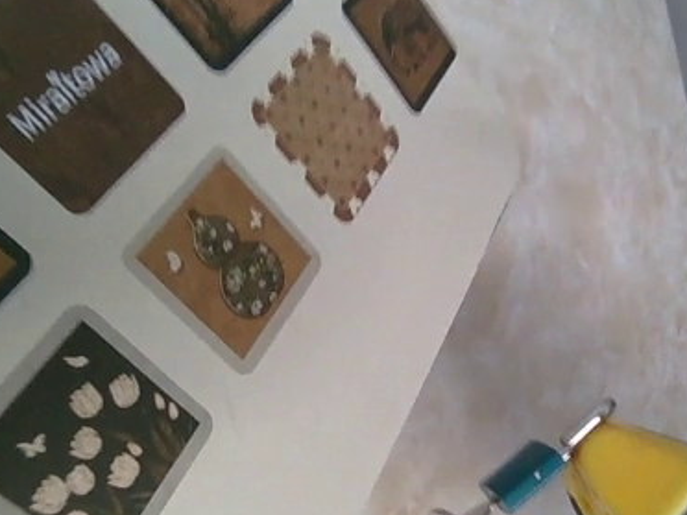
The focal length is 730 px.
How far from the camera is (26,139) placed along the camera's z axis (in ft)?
0.468

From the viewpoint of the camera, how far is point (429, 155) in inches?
8.77

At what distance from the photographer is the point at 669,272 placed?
20.68 inches

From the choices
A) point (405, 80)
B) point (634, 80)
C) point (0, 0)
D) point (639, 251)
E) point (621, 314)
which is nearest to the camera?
point (0, 0)

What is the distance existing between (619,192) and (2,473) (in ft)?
1.490

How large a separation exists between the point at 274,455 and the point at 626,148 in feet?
1.424

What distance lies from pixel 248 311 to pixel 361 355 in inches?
1.39

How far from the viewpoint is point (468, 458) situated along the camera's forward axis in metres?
0.333

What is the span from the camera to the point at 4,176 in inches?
5.45

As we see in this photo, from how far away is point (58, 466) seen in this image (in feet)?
0.434

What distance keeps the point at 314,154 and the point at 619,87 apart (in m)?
0.410

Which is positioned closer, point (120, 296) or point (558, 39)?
point (120, 296)

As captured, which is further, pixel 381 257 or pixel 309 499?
pixel 381 257

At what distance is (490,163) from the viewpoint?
244mm

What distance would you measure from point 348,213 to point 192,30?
0.190 ft

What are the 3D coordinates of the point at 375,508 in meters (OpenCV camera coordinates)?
(0.013, 0.103, 0.289)

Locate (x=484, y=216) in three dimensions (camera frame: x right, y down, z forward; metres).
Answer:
(0.046, -0.013, 0.236)

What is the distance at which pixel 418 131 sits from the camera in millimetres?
222

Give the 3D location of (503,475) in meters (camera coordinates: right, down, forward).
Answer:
(0.052, 0.071, 0.229)

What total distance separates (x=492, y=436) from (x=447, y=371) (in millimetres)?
43

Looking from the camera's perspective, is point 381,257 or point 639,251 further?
point 639,251

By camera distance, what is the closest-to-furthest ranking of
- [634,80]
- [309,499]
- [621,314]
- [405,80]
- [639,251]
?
[309,499] < [405,80] < [621,314] < [639,251] < [634,80]

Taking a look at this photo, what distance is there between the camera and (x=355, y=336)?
0.187m
